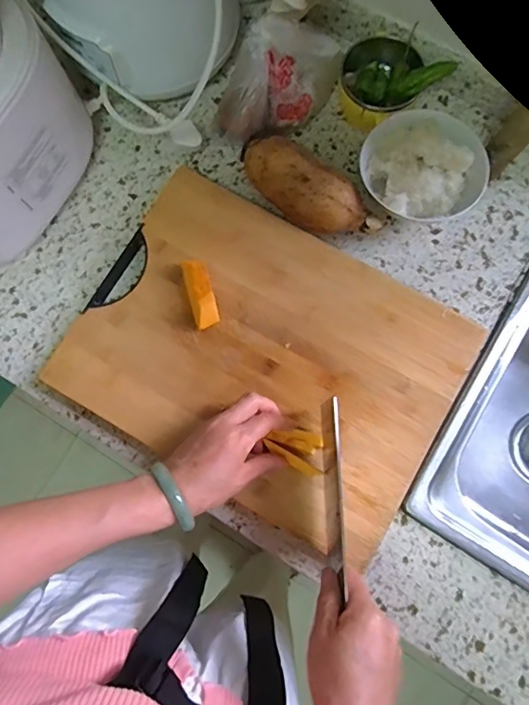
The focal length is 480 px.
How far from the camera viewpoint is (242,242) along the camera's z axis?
1.792ft

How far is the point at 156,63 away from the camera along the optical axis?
0.53 metres

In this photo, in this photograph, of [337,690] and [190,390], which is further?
[190,390]

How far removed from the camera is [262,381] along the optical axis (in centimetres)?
51.1

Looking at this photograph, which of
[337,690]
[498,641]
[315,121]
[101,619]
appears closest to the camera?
[337,690]

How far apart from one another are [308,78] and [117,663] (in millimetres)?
599

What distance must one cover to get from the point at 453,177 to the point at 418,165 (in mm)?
41

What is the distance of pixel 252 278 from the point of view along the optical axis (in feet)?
1.77

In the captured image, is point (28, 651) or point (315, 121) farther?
point (315, 121)

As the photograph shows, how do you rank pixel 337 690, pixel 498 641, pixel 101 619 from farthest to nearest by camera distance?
pixel 498 641 → pixel 101 619 → pixel 337 690

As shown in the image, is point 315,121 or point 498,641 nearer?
point 498,641

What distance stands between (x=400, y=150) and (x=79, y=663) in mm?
564

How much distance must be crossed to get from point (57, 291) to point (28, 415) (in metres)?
0.93

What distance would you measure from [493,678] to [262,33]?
2.299ft

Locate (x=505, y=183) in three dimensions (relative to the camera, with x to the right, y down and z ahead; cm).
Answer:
(29.1, -20.5, 57.8)

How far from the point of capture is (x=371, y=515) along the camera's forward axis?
481 mm

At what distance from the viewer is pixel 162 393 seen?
1.668ft

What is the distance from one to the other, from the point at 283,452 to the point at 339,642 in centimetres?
18.2

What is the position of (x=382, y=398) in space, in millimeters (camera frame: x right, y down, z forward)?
(125, 48, 506)

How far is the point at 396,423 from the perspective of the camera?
19.67 inches

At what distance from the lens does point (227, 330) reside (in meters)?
0.52

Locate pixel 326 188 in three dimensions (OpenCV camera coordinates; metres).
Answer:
(0.066, -0.176, 0.510)

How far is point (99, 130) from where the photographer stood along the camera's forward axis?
1.932 ft
